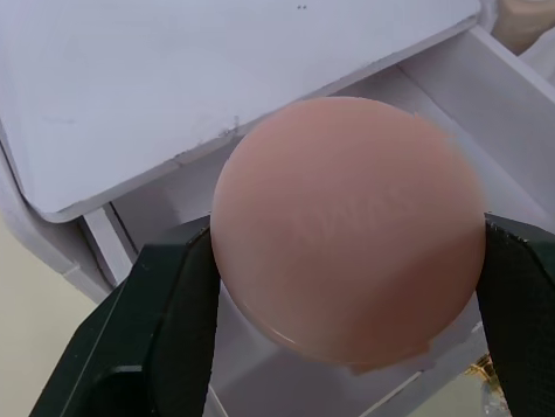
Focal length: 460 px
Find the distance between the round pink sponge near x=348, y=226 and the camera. The depth is 3.5 inches.
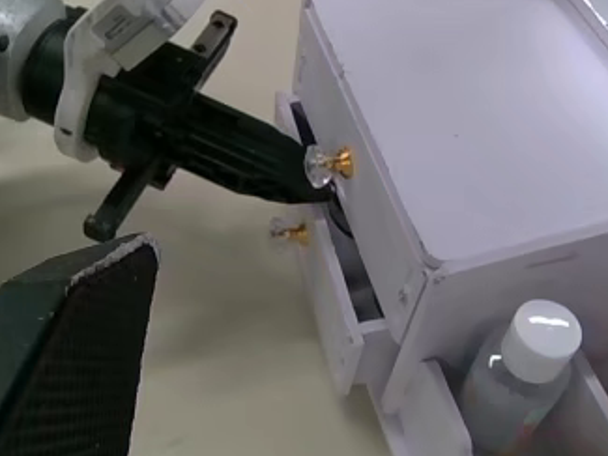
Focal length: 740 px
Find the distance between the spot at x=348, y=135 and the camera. The depth is 11.7 inches.
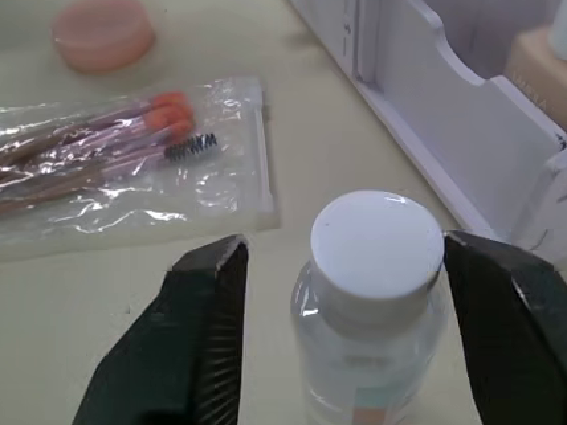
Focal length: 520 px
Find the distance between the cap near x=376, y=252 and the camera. The depth is 3.6 inches.
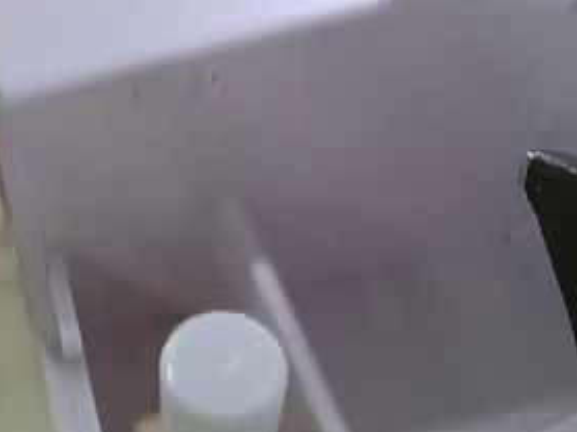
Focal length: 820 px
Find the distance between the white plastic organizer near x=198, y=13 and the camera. The depth is 8.6 inches.
